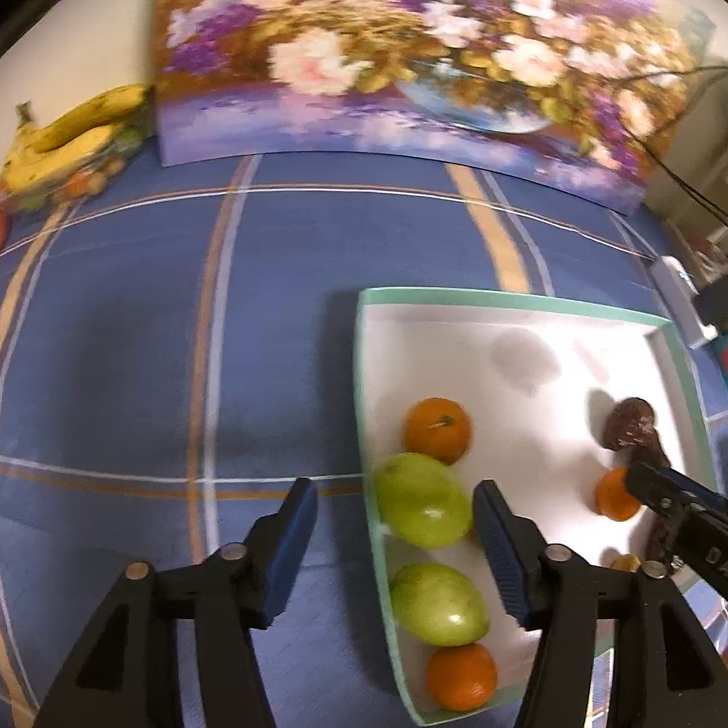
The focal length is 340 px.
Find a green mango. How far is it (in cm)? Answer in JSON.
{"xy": [422, 499], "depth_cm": 13.4}
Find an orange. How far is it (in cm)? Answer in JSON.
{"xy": [461, 676], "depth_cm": 11.6}
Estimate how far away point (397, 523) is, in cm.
13.7
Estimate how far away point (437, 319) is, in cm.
21.0
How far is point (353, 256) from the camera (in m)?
0.218
